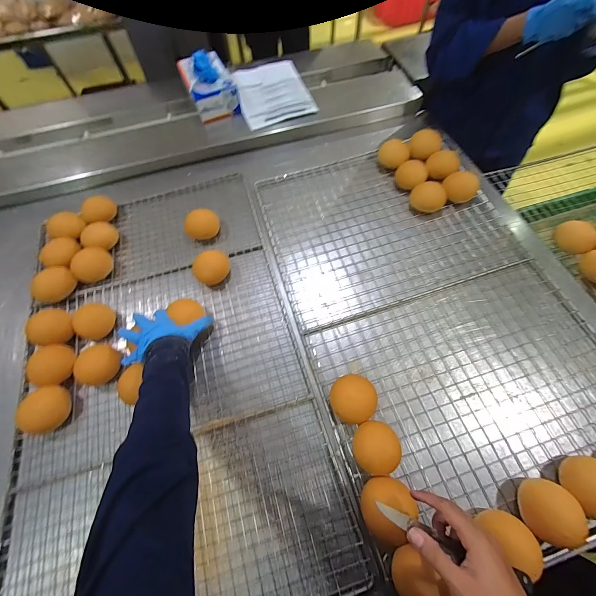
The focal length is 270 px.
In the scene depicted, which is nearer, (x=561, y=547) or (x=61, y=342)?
(x=561, y=547)

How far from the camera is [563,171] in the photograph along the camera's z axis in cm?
76.8

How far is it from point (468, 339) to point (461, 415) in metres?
0.15

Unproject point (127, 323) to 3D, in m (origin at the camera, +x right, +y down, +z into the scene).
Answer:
(-0.370, 0.055, 0.589)

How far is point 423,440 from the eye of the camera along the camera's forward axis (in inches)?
18.24

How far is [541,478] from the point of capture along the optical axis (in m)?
0.41

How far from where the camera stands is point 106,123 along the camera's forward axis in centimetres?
87.9

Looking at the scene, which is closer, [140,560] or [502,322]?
[140,560]

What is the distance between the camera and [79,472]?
1.527ft

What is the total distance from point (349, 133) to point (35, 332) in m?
0.92

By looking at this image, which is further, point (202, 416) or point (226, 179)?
point (226, 179)

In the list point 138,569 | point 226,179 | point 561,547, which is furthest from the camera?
point 226,179

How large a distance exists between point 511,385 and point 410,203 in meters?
0.45

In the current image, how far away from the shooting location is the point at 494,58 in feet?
2.19

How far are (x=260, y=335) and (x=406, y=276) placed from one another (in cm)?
34.7

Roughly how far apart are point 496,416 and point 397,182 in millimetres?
561

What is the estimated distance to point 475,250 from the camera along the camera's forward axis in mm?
616

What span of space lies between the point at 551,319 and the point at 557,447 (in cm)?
23.5

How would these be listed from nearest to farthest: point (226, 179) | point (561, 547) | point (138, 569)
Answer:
point (138, 569) → point (561, 547) → point (226, 179)

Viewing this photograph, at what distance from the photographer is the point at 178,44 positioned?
1.20m

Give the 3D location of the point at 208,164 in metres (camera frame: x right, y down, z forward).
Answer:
(-0.259, -0.386, 0.788)

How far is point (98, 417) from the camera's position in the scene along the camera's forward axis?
0.51m

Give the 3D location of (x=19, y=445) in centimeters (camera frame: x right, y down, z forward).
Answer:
(-50.0, 26.5, 48.8)
